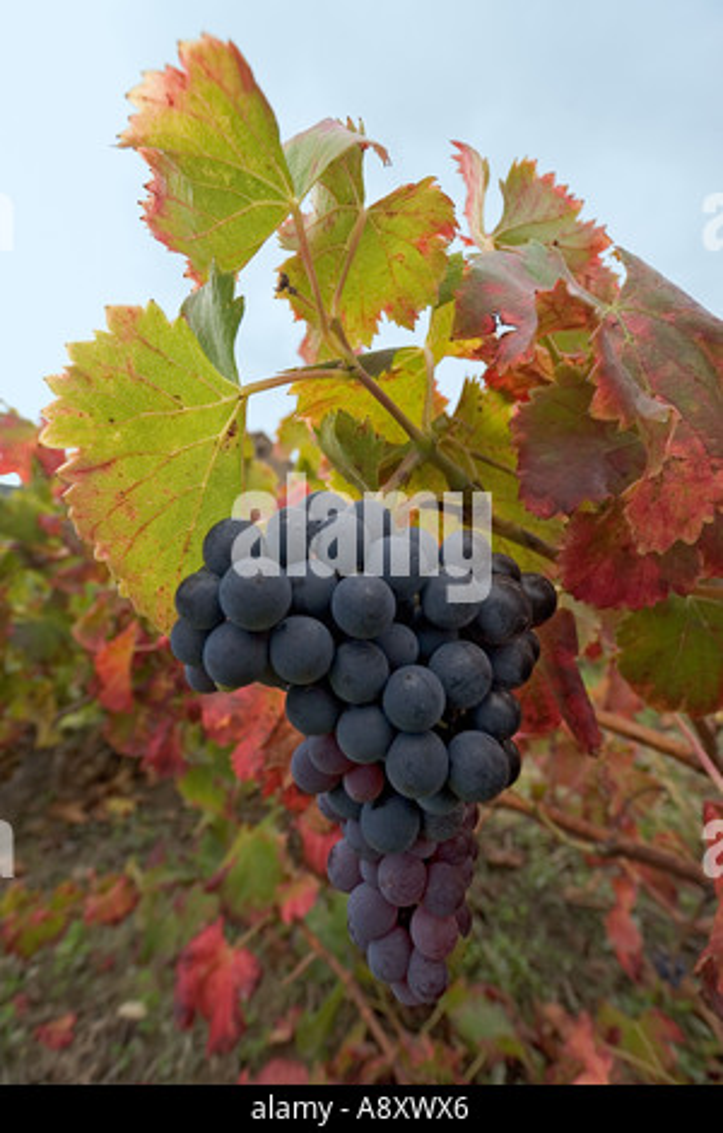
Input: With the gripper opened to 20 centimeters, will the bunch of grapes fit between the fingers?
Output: yes
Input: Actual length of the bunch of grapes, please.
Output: roughly 12.5 centimeters
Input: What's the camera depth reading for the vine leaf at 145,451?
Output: roughly 24.5 centimeters
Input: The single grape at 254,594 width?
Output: roughly 1.6 centimeters
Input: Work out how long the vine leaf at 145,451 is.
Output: roughly 8.9 centimeters
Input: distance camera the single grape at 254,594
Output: roughly 20.2 centimeters
